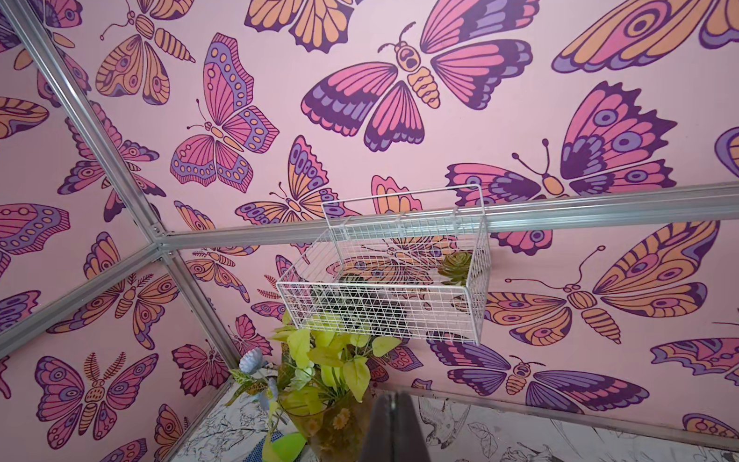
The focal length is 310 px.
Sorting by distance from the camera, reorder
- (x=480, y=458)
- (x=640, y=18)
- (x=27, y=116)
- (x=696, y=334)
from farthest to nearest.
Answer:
(x=27, y=116), (x=480, y=458), (x=696, y=334), (x=640, y=18)

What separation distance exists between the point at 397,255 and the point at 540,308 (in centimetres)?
25.5

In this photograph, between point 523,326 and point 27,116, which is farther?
point 27,116

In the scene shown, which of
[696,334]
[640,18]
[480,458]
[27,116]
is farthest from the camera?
[27,116]

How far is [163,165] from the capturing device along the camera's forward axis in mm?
705

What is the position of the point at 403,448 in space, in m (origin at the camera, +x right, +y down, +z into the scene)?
(0.008, 0.046, 0.071)

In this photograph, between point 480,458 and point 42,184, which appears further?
point 42,184

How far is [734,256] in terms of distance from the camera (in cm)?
36.2

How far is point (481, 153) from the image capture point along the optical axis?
432 millimetres

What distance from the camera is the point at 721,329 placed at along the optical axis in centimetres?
40.5

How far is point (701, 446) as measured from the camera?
0.455 meters

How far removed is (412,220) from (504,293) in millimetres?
204

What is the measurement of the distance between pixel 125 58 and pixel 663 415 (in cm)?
111.5

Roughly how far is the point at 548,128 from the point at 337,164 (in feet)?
1.041

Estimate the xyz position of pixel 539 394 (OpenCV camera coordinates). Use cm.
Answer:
(33.1, 29.6, 58.5)

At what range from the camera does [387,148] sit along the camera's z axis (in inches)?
19.15

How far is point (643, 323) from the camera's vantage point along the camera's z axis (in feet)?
1.464

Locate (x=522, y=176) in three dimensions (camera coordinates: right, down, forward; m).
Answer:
(0.214, -0.071, 0.424)

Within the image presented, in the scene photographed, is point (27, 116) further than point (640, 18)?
Yes

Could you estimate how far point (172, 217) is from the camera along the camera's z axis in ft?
2.559

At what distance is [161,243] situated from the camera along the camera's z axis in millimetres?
798

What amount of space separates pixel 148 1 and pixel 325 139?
1.141ft

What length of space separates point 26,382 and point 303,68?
0.734 meters
